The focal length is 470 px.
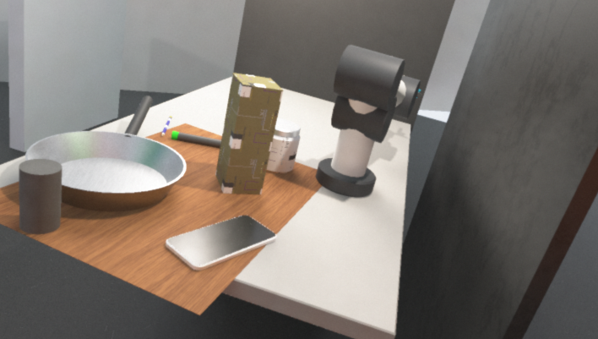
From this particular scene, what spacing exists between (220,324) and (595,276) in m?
2.045

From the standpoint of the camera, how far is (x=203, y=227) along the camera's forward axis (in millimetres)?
707

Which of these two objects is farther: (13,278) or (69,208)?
(13,278)

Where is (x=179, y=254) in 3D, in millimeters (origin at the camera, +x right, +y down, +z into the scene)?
(-162, 114, 637)

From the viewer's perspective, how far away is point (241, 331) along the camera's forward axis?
151.4 centimetres

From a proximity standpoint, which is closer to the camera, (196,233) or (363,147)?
(196,233)

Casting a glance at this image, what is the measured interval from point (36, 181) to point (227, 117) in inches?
13.42

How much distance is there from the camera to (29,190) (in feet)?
1.948

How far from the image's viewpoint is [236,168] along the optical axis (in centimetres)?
83.0

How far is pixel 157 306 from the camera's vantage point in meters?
1.537

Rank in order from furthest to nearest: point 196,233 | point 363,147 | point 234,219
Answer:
point 363,147 > point 234,219 > point 196,233

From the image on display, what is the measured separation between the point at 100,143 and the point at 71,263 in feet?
3.170

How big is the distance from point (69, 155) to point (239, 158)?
0.962 ft

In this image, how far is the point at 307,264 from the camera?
69.4 centimetres

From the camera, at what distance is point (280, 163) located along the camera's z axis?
96.5 cm

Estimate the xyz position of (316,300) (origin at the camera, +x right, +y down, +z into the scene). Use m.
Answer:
(0.023, 0.173, 0.620)

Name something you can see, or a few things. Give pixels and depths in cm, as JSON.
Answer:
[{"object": "cylinder", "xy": [40, 196], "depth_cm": 59.9}, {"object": "pan", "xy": [112, 166], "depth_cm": 83.6}, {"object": "phone", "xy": [220, 242], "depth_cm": 68.2}, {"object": "box", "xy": [247, 133], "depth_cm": 80.9}]

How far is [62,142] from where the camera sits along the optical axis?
0.811m
